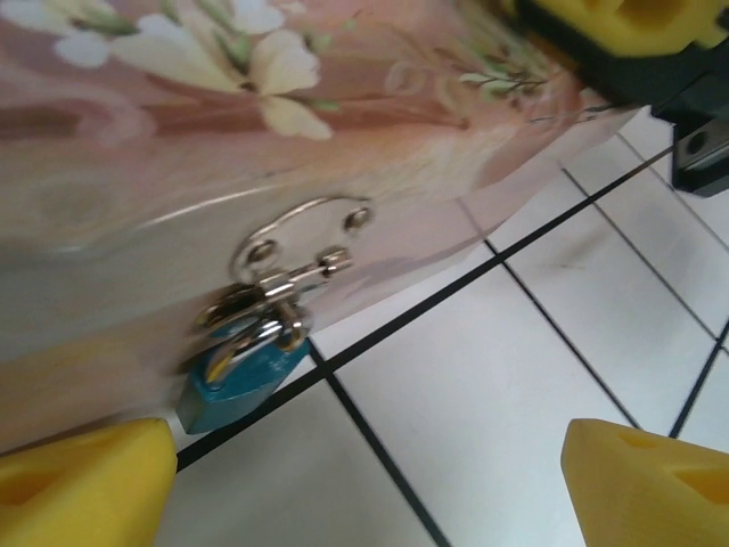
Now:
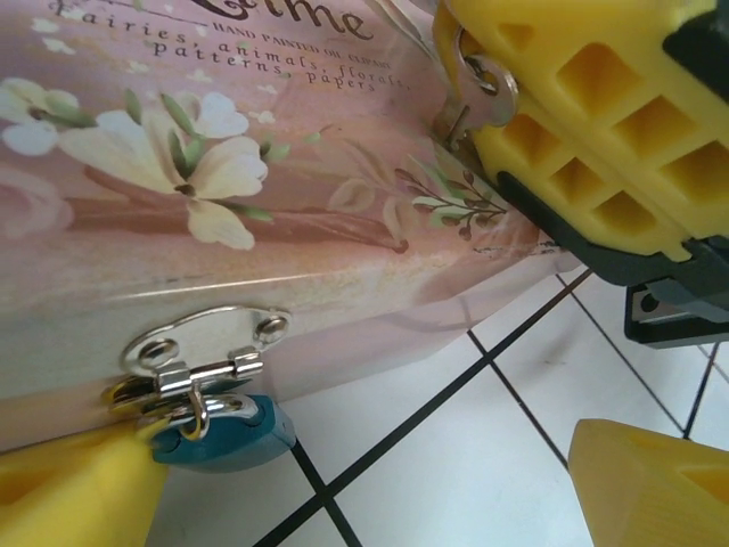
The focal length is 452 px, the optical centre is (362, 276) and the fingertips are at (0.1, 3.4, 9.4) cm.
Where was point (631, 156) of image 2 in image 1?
out of view
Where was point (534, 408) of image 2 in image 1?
[548, 305]
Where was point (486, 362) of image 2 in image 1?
[498, 262]
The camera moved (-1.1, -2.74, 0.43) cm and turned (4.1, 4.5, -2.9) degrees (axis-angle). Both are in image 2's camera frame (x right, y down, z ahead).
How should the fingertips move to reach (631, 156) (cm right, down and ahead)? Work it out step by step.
In image 1: out of view, so can't triangulate
Depth by eye ≈ 7.5 cm
Right of the camera = (x - centre x) × depth / focal length = (631 - 362) × 7.5 / 452 = 4.5 cm
Down from the camera = (y - centre y) × depth / focal length = (156 - 276) × 7.5 / 452 = -2.0 cm
From the fingertips = (right, down, depth) - fingertips = (4.5, -2.0, 7.5) - (0.1, 3.4, 9.4) = (4.4, -5.4, -1.9) cm
Between the fingers? no
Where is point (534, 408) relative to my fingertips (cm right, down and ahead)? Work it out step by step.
In image 1: (548, 305)
Lens distortion: small
Without the rotation = (548, 305) rotated by (-4.1, -4.5, 2.9) degrees = (507, 345)
Shift in y = 345 - 408 = -63 px
Pixels from centre = 345 - 276 = 69 px
Depth = (focal length × move down - pixels from centre × move ahead) / shift = (452 × (-2.74) - 69 × 0.43) / (-63) = (-1238.48 - 29.67) / (-63) = -1268.15 / (-63) = 20.1 cm
Right of the camera ≈ 7.8 cm
Down from the camera ≈ 6.0 cm
From the fingertips = (right, down, depth) - fingertips = (7.8, 6.0, 20.1) - (0.1, 3.4, 9.4) = (7.7, 2.6, 10.7) cm
Between the fingers? no
